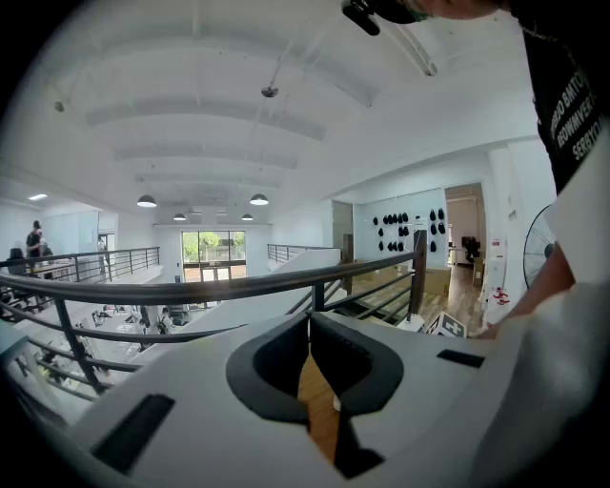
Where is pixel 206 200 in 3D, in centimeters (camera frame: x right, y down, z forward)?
(-420.0, -180.2, 519.8)

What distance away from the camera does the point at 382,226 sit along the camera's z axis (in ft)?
13.071

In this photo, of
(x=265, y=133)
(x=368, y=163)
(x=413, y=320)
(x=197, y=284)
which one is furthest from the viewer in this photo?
(x=265, y=133)

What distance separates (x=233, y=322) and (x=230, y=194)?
540.0 centimetres

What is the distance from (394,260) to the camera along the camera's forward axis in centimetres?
115.0

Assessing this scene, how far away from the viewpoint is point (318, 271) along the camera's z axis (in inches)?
29.51

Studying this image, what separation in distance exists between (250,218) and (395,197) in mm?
5516

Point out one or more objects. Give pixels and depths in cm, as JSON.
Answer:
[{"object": "railing", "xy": [192, 287], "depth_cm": 45.5}]

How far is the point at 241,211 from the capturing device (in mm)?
6062

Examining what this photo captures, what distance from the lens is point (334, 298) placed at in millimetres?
2635

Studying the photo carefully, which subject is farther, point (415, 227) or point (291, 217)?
point (291, 217)

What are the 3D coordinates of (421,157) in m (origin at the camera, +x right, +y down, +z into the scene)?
(1.556, -1.165, 1.472)

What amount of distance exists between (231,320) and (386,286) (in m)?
2.030

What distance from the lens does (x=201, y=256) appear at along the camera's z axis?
584.1 centimetres

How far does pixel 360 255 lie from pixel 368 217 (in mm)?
1276

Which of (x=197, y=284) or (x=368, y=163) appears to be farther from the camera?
(x=368, y=163)

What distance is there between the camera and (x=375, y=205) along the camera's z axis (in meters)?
4.143

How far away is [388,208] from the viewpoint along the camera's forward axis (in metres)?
3.777
